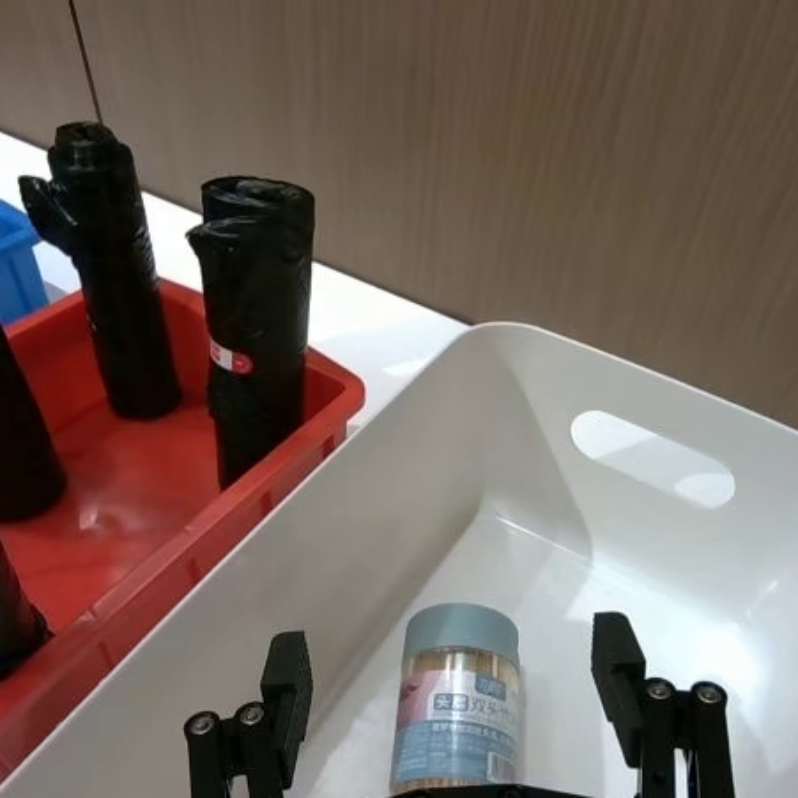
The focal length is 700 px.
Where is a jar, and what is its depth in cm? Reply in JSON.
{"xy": [460, 685], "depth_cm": 26.2}
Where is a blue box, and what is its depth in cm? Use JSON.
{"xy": [0, 234], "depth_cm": 44.7}
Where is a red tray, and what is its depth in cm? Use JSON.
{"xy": [142, 526], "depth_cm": 36.2}
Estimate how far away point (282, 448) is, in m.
0.315
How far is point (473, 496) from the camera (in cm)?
38.1
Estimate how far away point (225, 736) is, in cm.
13.9
